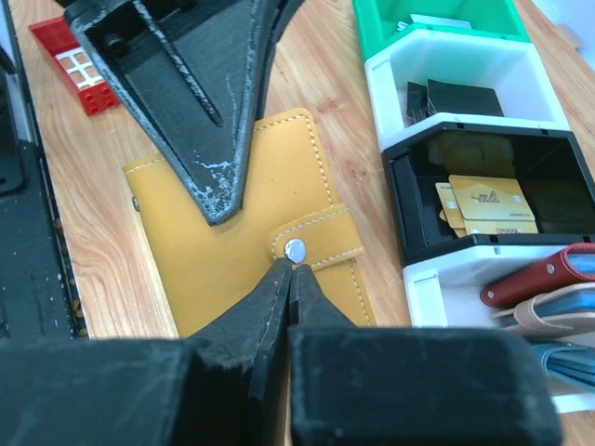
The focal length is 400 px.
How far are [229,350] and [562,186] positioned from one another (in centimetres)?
41.6

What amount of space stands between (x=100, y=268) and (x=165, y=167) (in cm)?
21.3

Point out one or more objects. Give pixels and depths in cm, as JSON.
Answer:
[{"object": "tan wallet", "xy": [588, 307], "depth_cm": 27.3}, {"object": "dark-red wallet", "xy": [551, 273], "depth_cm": 29.0}, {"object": "card holder", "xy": [207, 246], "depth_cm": 15.3}]

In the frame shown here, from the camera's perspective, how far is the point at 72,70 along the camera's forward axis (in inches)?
15.06

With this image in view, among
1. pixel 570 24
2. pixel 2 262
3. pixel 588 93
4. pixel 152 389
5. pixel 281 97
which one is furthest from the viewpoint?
pixel 570 24

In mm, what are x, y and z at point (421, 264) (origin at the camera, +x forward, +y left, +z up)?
(329, -103, -34)

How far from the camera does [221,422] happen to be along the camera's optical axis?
0.171 feet

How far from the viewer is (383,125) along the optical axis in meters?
0.401

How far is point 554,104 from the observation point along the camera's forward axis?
39.3 cm

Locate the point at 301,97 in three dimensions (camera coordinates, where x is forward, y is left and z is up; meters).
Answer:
(0.444, -0.005, 0.140)

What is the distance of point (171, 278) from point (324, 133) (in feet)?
1.001

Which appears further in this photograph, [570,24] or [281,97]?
[570,24]

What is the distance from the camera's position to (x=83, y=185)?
0.356 meters

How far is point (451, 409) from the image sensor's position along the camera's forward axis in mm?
30

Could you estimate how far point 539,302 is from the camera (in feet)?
0.986

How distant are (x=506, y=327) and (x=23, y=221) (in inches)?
16.52

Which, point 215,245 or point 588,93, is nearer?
point 215,245

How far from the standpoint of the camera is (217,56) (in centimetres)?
14.7
